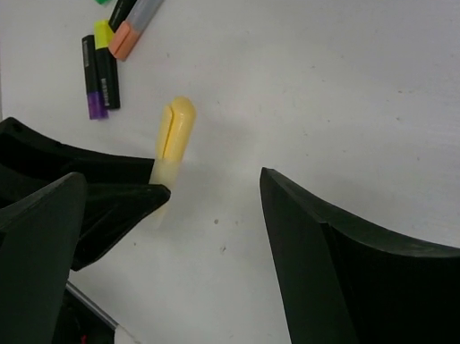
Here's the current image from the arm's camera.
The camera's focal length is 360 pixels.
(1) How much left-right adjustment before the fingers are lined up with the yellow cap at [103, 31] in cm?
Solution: left by 8.8 cm
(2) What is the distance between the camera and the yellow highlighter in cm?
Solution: approx. 22.4 cm
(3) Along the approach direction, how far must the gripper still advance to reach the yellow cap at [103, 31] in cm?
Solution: approx. 27.2 cm
